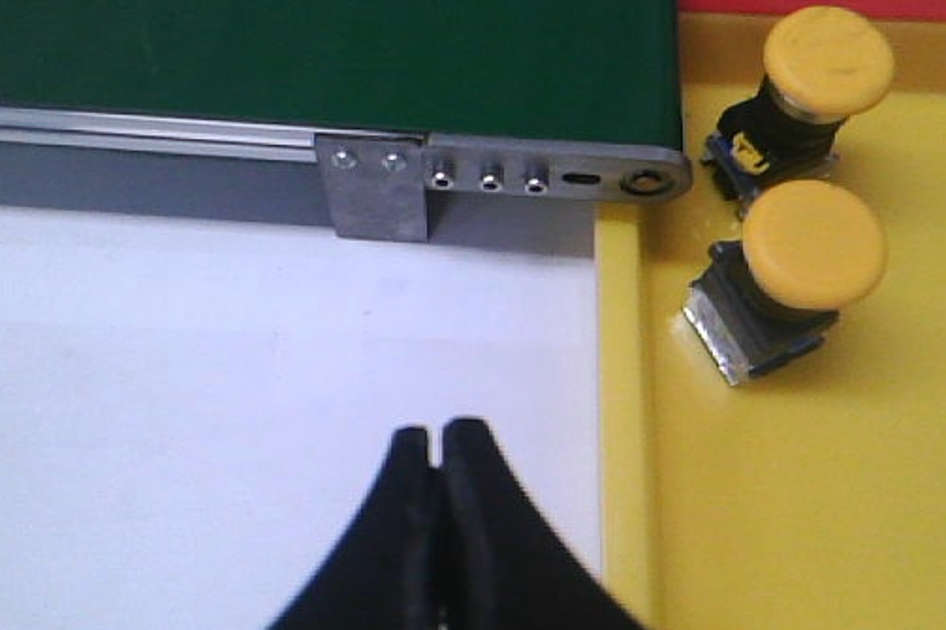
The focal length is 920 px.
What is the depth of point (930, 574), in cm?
28.5
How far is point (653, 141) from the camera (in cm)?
27.4
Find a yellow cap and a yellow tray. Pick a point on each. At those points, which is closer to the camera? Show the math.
Yellow cap: at (811, 237), depth ≈ 25.0 cm
Yellow tray: at (824, 523), depth ≈ 29.2 cm
Comparison: 25.0 < 29.2
Answer: yellow cap
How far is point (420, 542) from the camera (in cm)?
8.5
